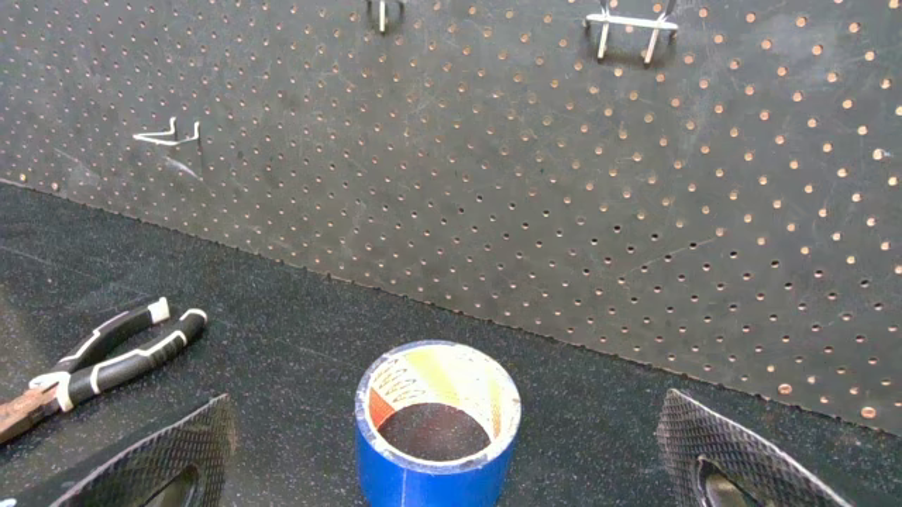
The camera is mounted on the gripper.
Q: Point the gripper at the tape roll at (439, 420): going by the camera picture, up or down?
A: down
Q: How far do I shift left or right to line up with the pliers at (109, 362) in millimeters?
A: 218 mm to the left
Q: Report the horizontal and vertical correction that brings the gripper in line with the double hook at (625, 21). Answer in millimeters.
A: 104 mm to the right, 68 mm up
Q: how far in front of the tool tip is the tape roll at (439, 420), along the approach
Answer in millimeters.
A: approximately 139 mm
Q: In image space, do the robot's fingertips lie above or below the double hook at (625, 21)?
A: below
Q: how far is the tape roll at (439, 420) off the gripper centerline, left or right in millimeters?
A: 9 mm to the left
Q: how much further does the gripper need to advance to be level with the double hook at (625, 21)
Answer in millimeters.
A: approximately 248 mm
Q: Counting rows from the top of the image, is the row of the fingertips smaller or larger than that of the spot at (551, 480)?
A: smaller
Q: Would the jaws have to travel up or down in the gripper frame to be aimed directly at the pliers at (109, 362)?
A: down
